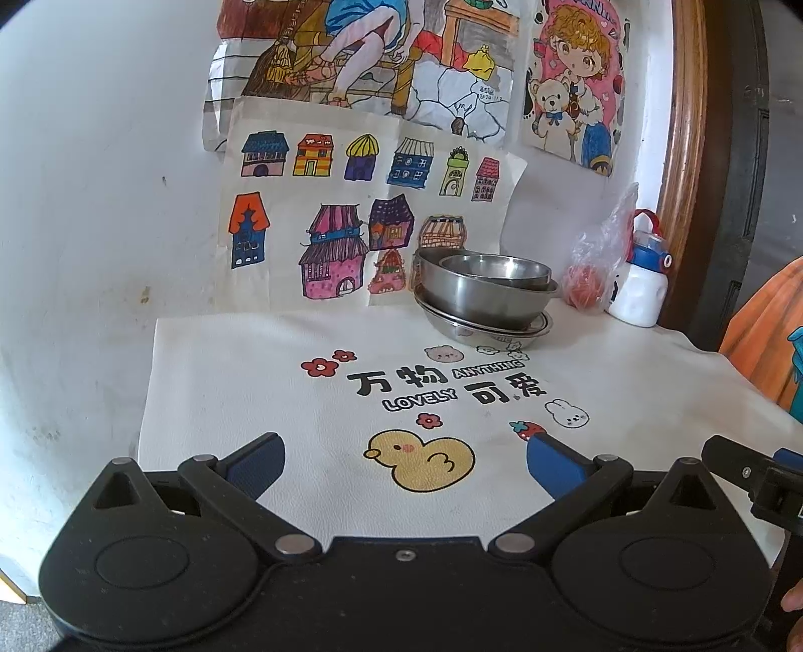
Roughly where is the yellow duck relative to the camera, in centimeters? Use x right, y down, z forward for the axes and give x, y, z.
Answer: (1.1, 7.6, 23.7)
